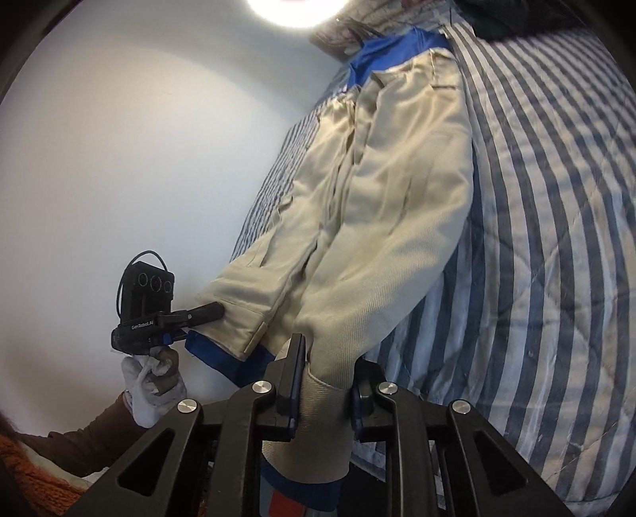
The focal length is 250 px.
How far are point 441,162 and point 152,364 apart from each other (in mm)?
332

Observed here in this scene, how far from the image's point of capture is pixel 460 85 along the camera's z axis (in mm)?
167

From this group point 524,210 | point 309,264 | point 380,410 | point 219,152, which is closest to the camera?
point 380,410

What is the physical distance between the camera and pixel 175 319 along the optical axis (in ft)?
0.731

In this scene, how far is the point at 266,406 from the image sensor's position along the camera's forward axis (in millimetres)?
70

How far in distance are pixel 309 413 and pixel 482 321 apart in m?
0.108

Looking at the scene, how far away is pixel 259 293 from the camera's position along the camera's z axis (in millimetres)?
242

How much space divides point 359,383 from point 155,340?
0.815 feet

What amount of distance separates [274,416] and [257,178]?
0.762 meters

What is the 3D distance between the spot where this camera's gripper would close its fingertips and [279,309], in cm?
11.6

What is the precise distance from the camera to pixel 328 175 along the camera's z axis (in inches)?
10.66

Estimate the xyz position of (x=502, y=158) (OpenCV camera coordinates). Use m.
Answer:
(0.143, -0.090, 0.137)

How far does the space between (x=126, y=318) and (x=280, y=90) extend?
942 mm

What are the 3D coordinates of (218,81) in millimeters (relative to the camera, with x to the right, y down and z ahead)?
(-362, -672, 604)

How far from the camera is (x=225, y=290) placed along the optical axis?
10.20 inches

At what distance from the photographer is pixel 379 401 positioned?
0.072 meters

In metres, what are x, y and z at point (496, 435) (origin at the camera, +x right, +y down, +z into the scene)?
(0.052, 0.048, 0.046)

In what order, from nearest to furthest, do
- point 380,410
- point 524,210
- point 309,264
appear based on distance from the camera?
point 380,410, point 524,210, point 309,264

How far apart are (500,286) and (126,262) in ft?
2.338

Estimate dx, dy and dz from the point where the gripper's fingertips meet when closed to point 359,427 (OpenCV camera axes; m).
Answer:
(0.011, 0.012, -0.065)

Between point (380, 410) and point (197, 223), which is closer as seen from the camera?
point (380, 410)

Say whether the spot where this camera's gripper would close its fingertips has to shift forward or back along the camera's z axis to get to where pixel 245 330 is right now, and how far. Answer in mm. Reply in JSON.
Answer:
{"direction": "forward", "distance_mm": 104}

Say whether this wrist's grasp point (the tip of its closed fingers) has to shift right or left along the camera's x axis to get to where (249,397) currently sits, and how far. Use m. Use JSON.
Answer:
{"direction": "left", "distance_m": 0.024}

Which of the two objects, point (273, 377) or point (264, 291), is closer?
point (273, 377)

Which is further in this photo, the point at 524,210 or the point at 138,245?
the point at 138,245

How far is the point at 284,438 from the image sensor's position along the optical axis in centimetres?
6.4

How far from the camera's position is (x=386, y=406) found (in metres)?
0.070
